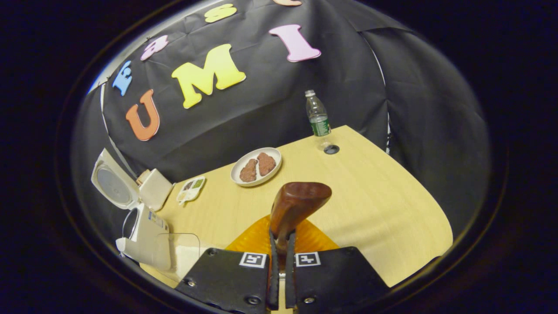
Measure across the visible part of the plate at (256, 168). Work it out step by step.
Real size ≈ 20.5 cm
Opposite edges: (231, 179), (281, 155)
Apparent size = √((281 - 231)² + (179 - 155)²) = 55 px
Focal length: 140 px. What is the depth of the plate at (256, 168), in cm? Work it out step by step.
Distance from the camera = focal length · real size / apparent size = 140 · 20.5 / 55 = 52.2 cm
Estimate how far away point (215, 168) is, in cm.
73.1
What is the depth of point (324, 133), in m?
0.416
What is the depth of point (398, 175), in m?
0.251
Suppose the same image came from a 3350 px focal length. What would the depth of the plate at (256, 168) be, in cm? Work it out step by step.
Distance from the camera = focal length · real size / apparent size = 3350 · 20.5 / 55 = 1248.6 cm
